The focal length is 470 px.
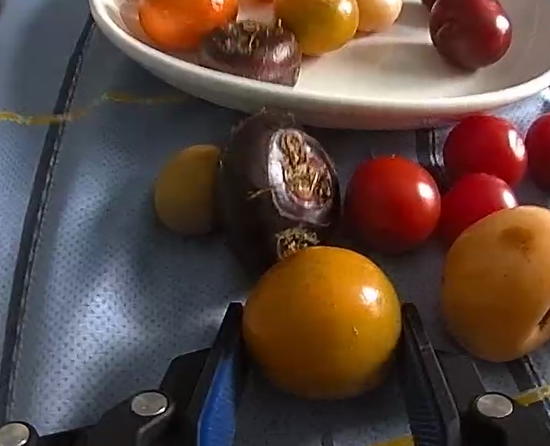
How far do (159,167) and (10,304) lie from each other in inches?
2.94

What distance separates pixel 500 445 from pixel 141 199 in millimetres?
136

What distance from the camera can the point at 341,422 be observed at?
0.12 meters

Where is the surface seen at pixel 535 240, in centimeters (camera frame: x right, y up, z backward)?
(6.5, -0.5, -10.5)

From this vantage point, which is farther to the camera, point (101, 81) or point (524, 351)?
point (101, 81)

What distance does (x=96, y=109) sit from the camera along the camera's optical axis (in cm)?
19.4

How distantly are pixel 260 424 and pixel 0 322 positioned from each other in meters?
0.09

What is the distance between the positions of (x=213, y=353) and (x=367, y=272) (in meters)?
0.04

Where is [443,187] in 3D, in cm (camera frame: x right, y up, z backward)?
(6.4, 1.3, -17.1)

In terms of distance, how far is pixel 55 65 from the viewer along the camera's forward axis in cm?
21.7

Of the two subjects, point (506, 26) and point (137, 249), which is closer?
point (137, 249)

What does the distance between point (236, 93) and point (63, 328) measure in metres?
0.09

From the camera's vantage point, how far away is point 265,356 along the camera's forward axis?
10.6 cm

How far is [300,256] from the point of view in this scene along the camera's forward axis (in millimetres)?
111

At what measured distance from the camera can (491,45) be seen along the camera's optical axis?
0.19m

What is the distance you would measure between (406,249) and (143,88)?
5.37 inches

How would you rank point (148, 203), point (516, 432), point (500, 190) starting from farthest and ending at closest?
point (148, 203) → point (500, 190) → point (516, 432)

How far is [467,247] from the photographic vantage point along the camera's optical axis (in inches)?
4.55

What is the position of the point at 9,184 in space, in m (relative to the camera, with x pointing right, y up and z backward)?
(-0.108, 0.014, -0.167)

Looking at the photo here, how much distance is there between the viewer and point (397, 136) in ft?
0.61

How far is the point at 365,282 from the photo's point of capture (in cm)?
10.4

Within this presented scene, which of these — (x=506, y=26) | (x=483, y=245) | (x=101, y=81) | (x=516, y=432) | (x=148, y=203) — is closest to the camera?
(x=516, y=432)
